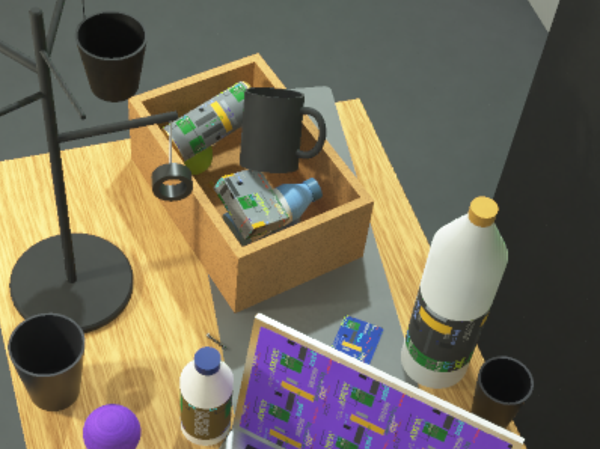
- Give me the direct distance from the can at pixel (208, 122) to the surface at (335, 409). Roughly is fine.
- Around 0.5 meters
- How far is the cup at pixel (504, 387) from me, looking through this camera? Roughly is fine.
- Around 1.4 meters
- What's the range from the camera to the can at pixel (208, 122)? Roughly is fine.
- Around 1.6 meters
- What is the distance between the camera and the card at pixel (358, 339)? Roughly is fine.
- Around 1.5 meters
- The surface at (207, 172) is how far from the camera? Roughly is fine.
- Around 1.6 meters
